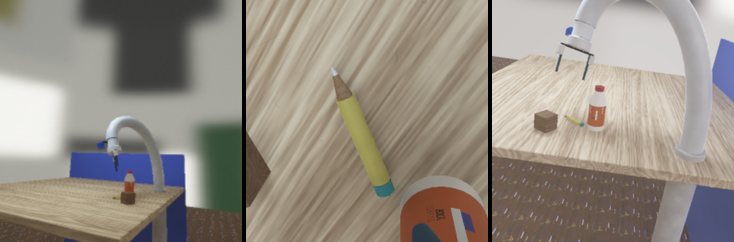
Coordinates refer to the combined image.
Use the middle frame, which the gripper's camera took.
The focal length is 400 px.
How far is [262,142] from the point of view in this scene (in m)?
0.289

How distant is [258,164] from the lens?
0.927 feet

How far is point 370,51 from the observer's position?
259 millimetres

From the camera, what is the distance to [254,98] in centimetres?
27.6

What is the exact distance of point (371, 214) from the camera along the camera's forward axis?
30.3 centimetres

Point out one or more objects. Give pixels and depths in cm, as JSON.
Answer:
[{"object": "marker", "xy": [362, 138], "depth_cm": 26.7}, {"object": "bottle", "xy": [462, 237], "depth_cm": 22.6}]

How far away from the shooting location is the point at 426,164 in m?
0.285

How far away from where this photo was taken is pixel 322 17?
25.3 cm
